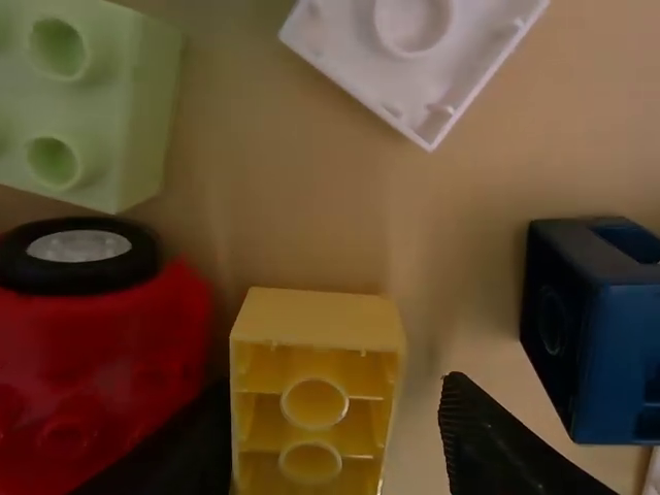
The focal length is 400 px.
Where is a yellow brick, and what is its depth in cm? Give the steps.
Position in the image: (314, 401)
Edges: (232, 391), (399, 391)
Apparent size = 399 − 232 = 167 px
Physical size ≈ 3.1 cm
Depth = focal length × physical size ÷ apparent size = 400 × 3.1 ÷ 167 = 7.4 cm
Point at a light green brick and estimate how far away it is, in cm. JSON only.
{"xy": [93, 103], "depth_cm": 6.0}
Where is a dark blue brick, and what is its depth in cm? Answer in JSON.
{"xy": [594, 331], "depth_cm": 6.3}
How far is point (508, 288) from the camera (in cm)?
9.3
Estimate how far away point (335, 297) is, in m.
0.088
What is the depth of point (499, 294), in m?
0.094
